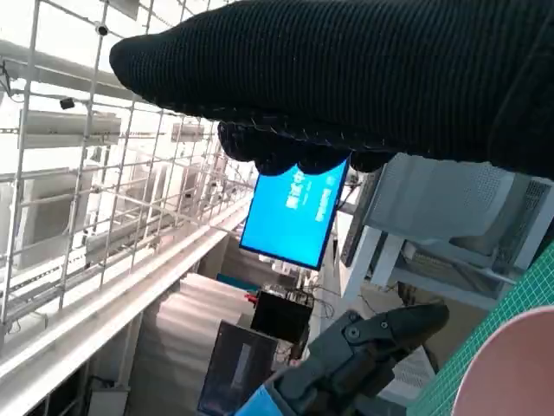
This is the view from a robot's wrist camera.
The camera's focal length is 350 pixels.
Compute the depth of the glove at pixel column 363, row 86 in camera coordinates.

63 millimeters

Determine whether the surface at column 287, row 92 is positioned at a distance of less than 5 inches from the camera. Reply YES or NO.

YES

